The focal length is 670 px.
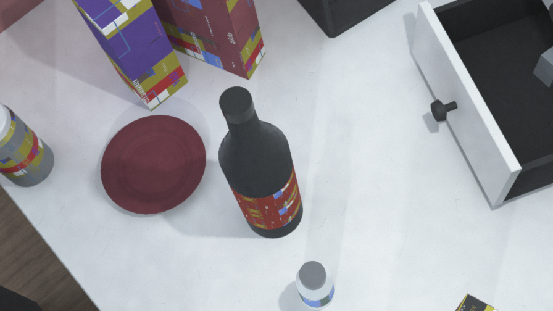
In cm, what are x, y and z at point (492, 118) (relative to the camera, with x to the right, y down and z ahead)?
(24.2, -4.1, 75.0)

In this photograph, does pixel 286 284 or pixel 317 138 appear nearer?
pixel 286 284

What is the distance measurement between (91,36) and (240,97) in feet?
1.66

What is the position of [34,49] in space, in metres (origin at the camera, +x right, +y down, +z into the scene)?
(-0.370, -0.162, 1.024)

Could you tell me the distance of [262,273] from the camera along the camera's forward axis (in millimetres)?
844

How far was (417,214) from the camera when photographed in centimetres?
85.2

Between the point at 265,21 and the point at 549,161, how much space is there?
456mm

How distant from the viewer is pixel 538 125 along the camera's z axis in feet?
2.82

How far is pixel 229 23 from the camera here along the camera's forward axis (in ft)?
2.74

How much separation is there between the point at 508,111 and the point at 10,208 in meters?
1.45

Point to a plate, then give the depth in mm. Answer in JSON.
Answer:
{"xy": [153, 164], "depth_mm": 918}

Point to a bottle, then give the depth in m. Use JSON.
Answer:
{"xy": [258, 168], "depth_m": 0.675}

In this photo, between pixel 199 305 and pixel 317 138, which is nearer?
pixel 199 305

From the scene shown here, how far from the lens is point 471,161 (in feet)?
2.76

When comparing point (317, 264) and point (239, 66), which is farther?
point (239, 66)

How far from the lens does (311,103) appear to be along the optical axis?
36.74 inches

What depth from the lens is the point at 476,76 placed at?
0.90 metres

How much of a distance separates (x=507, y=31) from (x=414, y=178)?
249mm

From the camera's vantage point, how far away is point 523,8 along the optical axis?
90.2 cm
